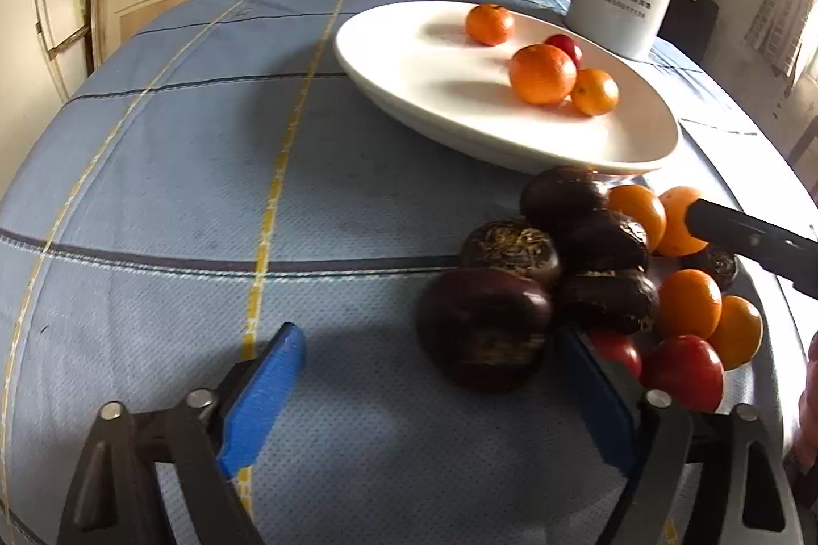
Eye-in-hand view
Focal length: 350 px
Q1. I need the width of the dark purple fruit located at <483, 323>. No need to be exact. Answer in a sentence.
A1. In reality, the dark purple fruit located at <483, 323> is 4 centimetres wide.

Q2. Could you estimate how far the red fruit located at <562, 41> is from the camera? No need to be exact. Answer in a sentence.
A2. The red fruit located at <562, 41> has a depth from the camera of 25 centimetres.

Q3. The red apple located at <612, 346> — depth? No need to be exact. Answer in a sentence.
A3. The camera sees the red apple located at <612, 346> at a depth of 10 centimetres.

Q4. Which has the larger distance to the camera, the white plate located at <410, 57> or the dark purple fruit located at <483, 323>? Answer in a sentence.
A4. Between the white plate located at <410, 57> and the dark purple fruit located at <483, 323>, the more distant from the lens is the white plate.

